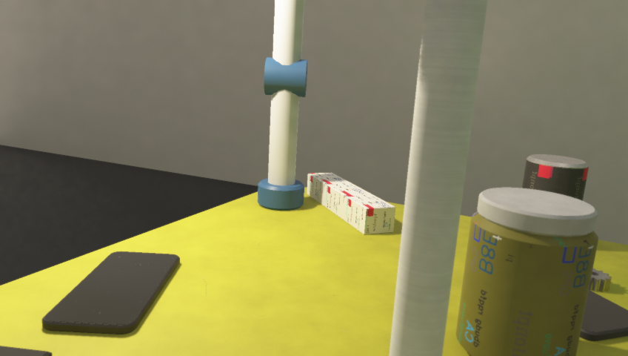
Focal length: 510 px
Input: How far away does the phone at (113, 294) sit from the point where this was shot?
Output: 44 cm
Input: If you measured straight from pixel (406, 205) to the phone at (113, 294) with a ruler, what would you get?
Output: 30 cm
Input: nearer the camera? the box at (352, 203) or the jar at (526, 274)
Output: the jar
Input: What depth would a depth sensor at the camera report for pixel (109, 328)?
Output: 39 cm
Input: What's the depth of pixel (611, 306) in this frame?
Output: 47 cm
